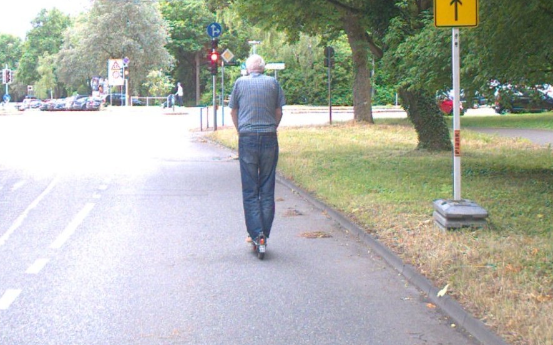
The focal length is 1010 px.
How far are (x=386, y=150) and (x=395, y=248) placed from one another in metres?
12.4

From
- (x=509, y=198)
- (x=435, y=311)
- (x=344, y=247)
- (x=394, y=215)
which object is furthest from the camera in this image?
(x=509, y=198)

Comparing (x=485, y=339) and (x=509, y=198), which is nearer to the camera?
(x=485, y=339)

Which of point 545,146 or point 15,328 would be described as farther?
point 545,146

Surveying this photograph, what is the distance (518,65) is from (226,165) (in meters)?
11.6

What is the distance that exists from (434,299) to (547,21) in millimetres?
6161

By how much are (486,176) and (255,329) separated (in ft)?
31.6

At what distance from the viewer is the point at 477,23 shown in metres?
10.4

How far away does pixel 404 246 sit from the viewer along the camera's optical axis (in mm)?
9745

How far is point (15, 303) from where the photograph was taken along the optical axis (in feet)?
24.2

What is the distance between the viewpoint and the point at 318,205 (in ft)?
48.6

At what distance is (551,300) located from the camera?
683cm

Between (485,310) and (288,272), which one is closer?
(485,310)

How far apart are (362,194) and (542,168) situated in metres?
3.88

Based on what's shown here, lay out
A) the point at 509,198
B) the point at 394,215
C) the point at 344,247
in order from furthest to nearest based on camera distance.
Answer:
the point at 509,198 → the point at 394,215 → the point at 344,247

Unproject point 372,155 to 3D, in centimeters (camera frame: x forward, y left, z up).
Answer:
(2063, -193, 33)

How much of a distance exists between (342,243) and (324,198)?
3.92 meters

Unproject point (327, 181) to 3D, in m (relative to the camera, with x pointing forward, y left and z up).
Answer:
(16.17, -0.81, -0.13)

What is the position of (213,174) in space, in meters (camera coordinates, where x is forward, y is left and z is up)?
(19.88, 1.25, -0.05)

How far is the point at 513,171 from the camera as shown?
641 inches

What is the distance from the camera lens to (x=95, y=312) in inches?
282

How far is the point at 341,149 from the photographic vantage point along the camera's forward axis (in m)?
22.2

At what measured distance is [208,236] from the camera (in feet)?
36.9
